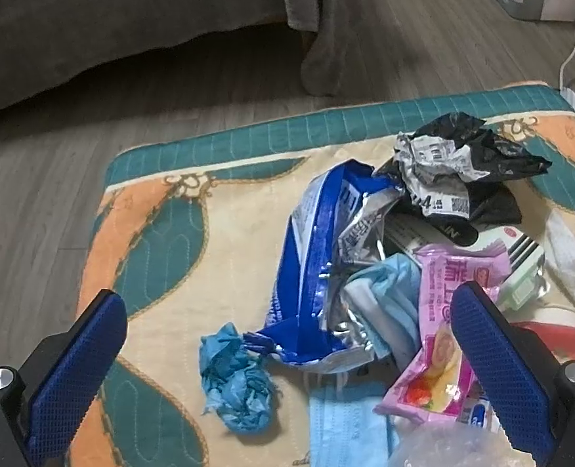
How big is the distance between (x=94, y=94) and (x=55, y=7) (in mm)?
289

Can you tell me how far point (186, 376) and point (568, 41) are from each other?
44.37 inches

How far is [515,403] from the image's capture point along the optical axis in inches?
2.80

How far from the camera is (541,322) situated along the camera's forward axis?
24.0 cm

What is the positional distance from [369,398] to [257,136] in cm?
26.4

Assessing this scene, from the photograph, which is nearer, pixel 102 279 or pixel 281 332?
pixel 281 332

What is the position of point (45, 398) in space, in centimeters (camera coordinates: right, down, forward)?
(-4.8, 3.5, 6.6)

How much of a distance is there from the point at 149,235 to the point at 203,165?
0.085 m

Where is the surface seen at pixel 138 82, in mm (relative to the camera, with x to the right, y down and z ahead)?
(-376, -368, 907)

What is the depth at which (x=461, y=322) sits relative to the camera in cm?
10.3

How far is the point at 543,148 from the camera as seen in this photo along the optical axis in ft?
1.083

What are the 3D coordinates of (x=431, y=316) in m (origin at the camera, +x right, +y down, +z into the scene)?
(0.084, 0.051, 0.224)

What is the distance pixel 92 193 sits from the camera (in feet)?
2.389

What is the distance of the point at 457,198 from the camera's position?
266 mm

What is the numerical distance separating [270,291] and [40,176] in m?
0.735

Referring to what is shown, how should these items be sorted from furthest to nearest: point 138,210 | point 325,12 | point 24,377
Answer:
point 325,12, point 138,210, point 24,377

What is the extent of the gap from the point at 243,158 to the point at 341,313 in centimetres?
19.6

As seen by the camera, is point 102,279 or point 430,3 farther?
point 430,3

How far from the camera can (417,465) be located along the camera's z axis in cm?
17.2

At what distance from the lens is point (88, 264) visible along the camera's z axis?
1.123 feet

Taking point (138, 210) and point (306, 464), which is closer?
point (306, 464)

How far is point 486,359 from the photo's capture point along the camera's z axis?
88 mm

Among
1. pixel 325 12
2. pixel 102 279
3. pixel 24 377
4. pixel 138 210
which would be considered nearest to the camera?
pixel 24 377
